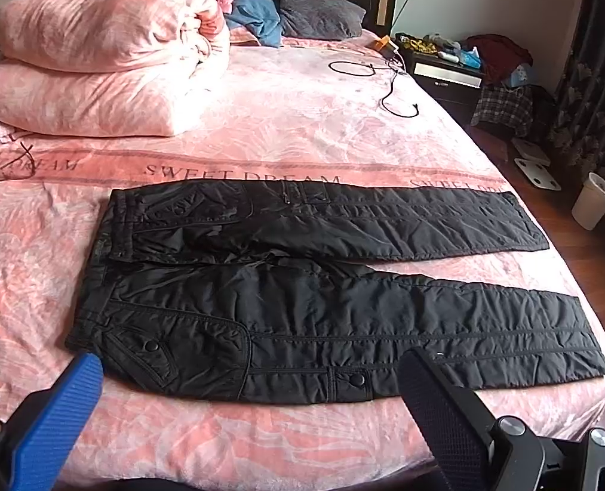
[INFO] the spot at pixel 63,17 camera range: 63 cm
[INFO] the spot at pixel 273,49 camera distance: 140 cm
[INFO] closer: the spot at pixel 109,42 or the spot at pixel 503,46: The spot at pixel 109,42
